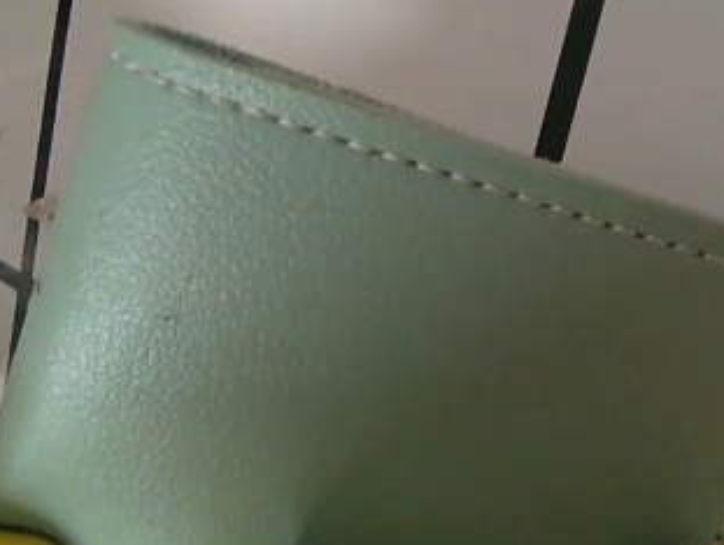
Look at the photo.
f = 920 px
Between the spot at (x=466, y=119) and the spot at (x=599, y=359), the nearer to the camera turns out to be the spot at (x=599, y=359).
The scene depth at the spot at (x=538, y=259) is 7.9 cm.
Relative to the camera, the spot at (x=690, y=278) sits at a depth of 7.9 cm.
The scene depth at the spot at (x=61, y=441) is 9.2 cm.
Looking through the camera, the spot at (x=147, y=224) is about 8.2 cm away.
The scene depth at the spot at (x=680, y=289) is 7.9 cm.
